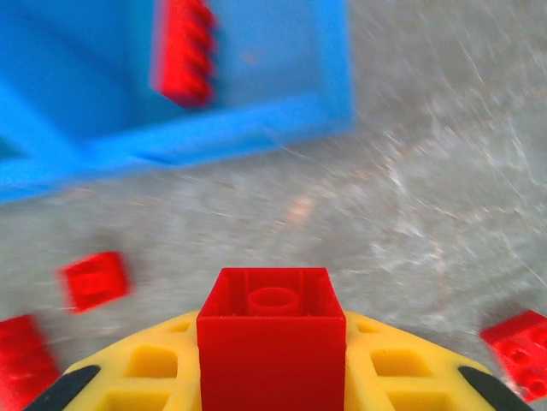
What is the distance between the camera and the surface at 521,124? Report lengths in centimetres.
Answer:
It's roughly 18.9 centimetres from the lens.
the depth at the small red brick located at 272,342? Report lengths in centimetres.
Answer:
Somewhere near 6.6 centimetres.
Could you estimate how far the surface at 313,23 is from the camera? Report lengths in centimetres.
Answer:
About 21.1 centimetres from the camera.
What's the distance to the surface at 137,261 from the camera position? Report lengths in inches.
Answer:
Roughly 9.1 inches from the viewpoint.
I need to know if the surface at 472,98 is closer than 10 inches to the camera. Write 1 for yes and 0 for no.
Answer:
1
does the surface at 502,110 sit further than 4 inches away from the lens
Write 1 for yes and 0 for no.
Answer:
1
